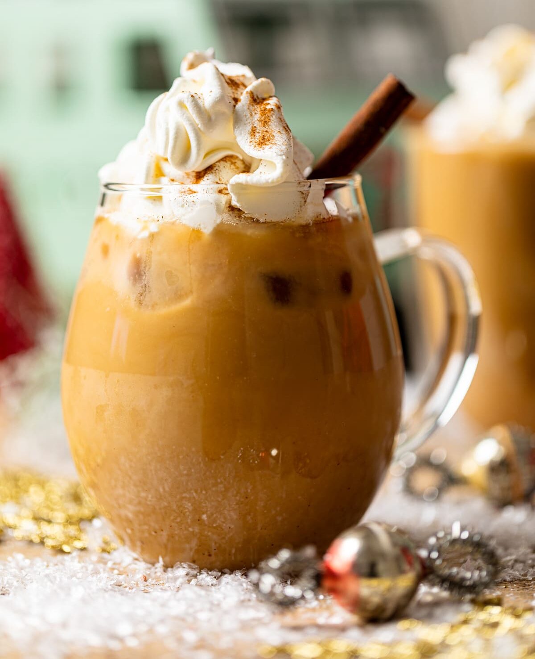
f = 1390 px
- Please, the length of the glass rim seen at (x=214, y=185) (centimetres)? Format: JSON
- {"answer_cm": 6.8}
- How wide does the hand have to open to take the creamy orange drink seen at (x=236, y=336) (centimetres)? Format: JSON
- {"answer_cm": 10.8}
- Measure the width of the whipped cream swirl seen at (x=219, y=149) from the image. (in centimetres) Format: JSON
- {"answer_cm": 5.0}
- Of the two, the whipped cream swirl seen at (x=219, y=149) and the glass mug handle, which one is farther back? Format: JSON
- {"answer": "glass mug handle"}
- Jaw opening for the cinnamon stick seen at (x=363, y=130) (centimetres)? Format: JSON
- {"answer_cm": 1.0}
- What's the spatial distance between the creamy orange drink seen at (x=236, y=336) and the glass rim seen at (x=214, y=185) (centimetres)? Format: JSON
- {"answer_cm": 4.0}
